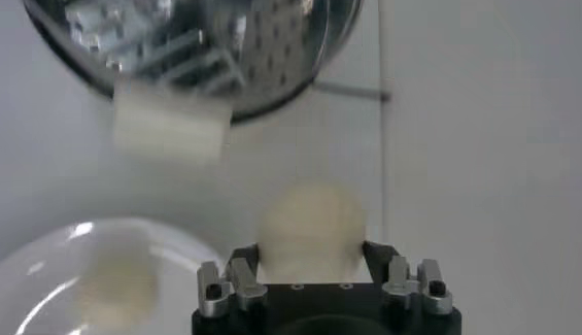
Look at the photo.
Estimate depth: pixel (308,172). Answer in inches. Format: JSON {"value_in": 19.3}
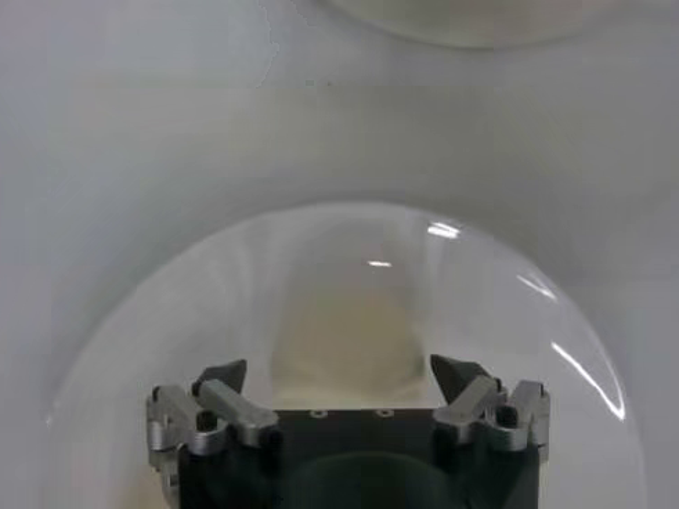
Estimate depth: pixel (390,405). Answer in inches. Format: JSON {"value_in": 9.7}
